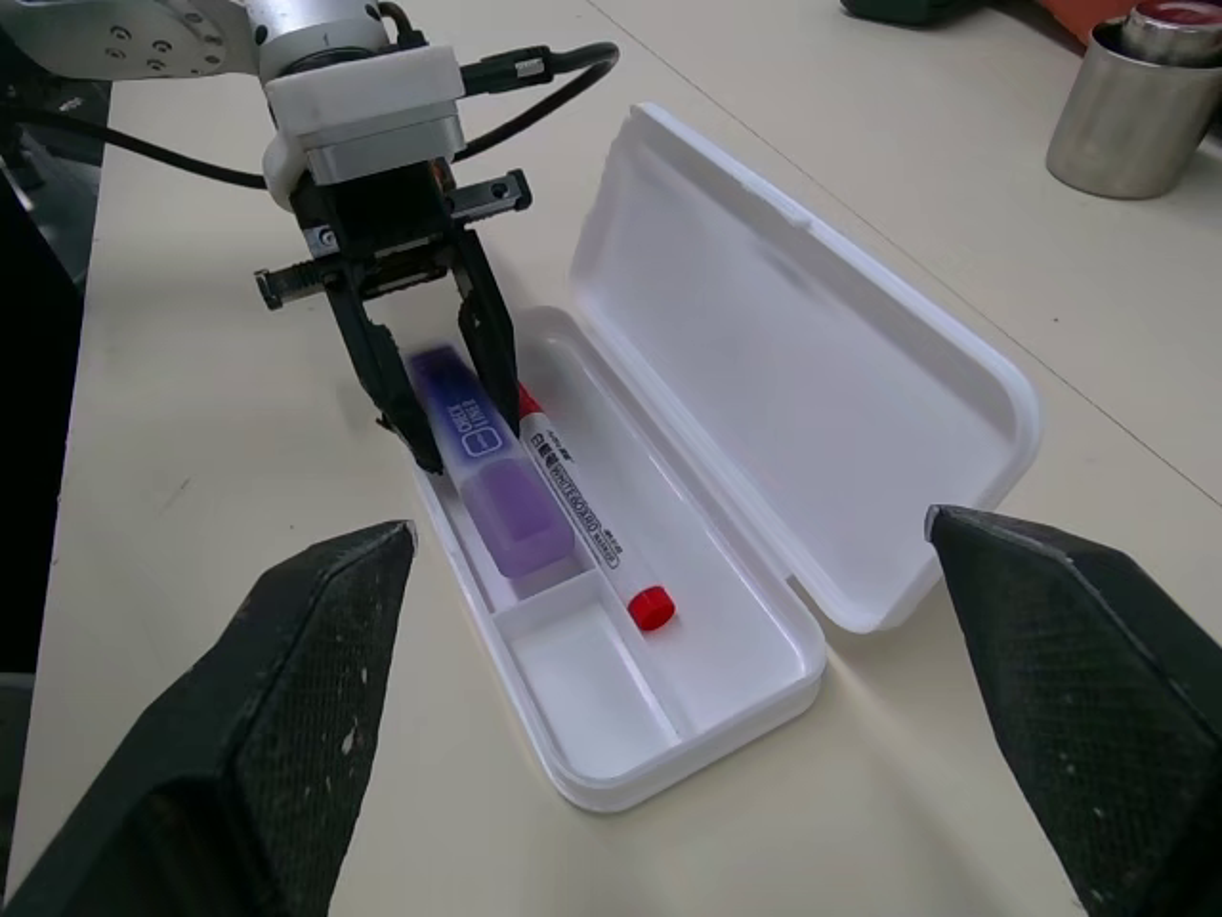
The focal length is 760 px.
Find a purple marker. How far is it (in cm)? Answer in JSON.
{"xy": [524, 530], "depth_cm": 23.5}
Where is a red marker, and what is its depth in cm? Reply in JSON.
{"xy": [631, 574], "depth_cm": 23.5}
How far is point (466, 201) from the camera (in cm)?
26.0
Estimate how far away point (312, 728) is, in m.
0.069
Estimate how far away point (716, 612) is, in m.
0.237
